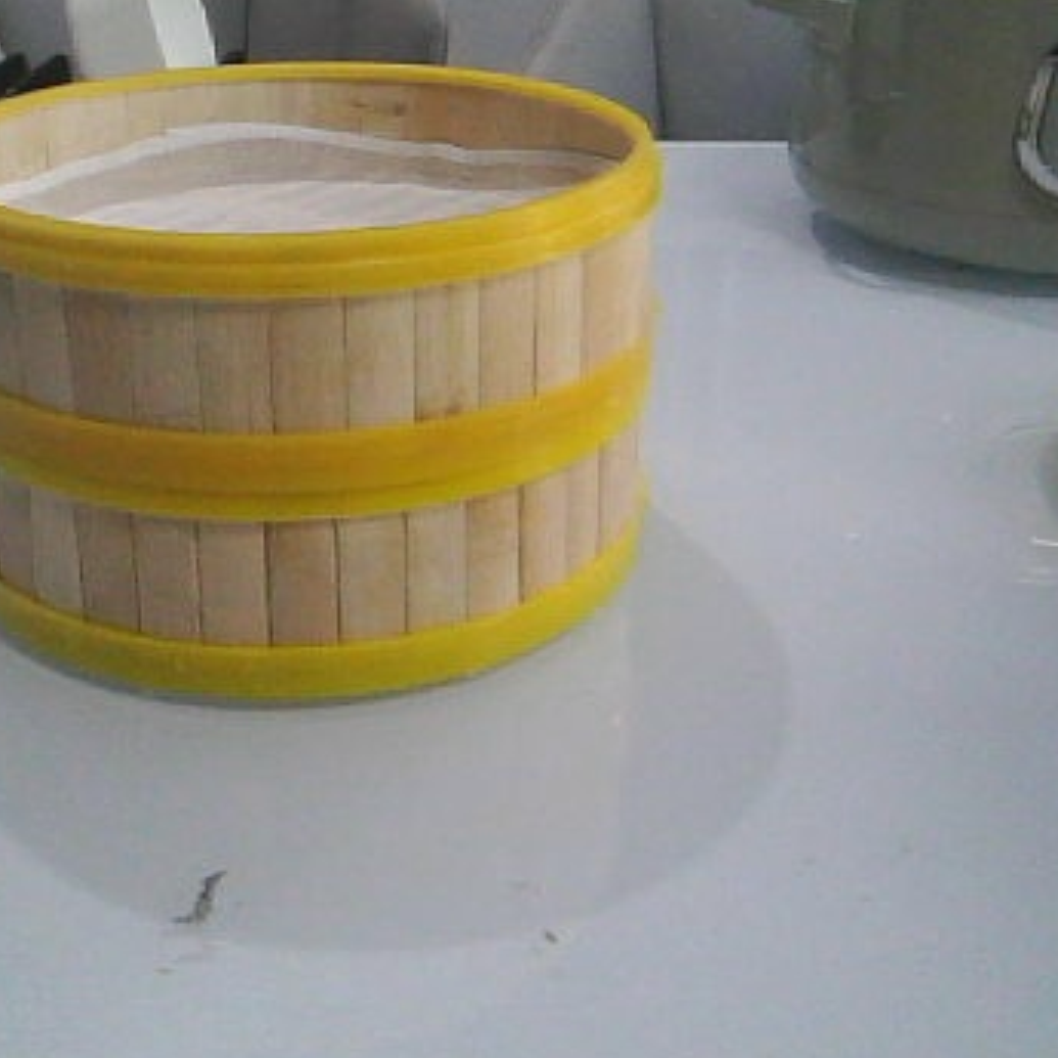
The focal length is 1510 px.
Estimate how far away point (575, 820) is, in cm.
36.3
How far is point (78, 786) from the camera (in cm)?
37.5
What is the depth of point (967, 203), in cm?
67.1
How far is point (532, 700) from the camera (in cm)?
40.7
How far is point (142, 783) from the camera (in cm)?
37.7
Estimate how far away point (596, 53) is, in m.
1.044
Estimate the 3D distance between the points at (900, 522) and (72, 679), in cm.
27.1
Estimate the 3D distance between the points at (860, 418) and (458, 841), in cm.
28.7
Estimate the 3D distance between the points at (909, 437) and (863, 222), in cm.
18.6
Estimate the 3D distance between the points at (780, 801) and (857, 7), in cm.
45.5
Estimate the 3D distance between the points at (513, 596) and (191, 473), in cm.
9.6
